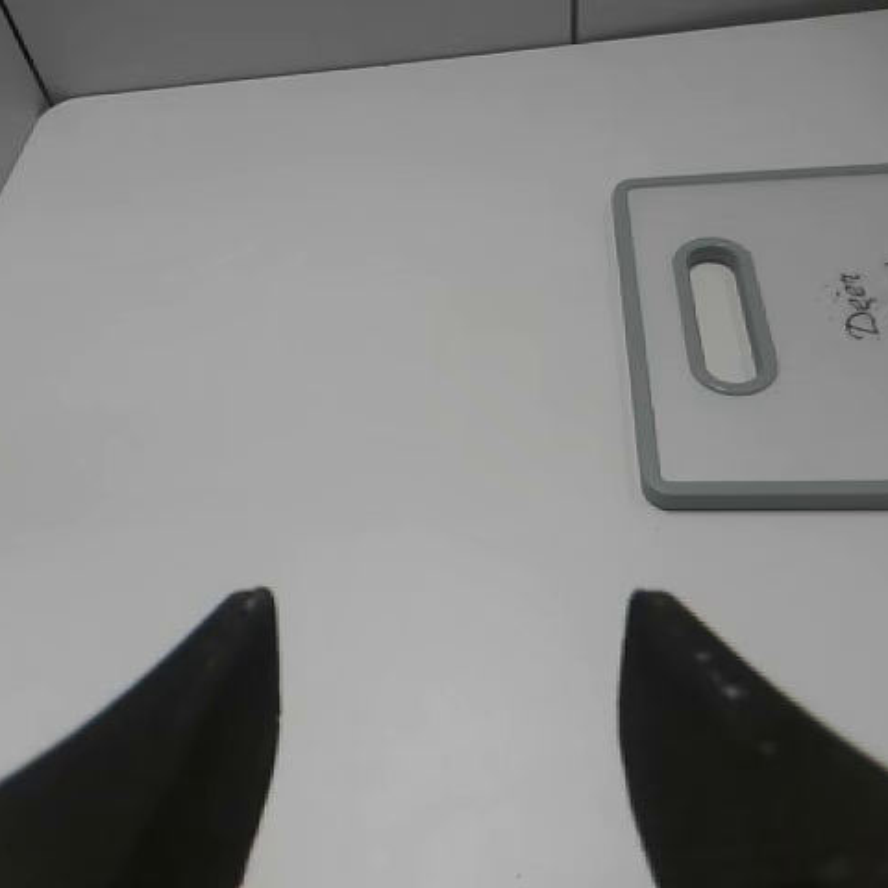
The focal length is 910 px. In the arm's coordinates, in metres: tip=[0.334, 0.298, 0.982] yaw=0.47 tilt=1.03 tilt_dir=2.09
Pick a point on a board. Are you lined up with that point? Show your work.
Board: at (872, 406)
Going straight down, the gripper lands: below the image
Offset right in the image ≈ 0.178 m
Offset up in the image ≈ 0.210 m
Image right, in the arm's axes = (cos(yaw), sin(yaw)) = (cos(0.47), sin(0.47)) = (0.892, 0.453)
Image up, in the arm's axes = (-sin(yaw), cos(yaw)) = (-0.453, 0.892)
Move = offset right * image right + offset up * image up = 0.178 * (0.892, 0.453) + 0.210 * (-0.453, 0.892) = (0.064, 0.268) m
Goal = tip + move = (0.334, 0.298) + (0.064, 0.268) = (0.398, 0.566) m
Length of the move = sqrt(0.064^2 + 0.268^2) = 0.276 m
Lined up (within 0.02 m)? 0.276 >= 0.02, so no
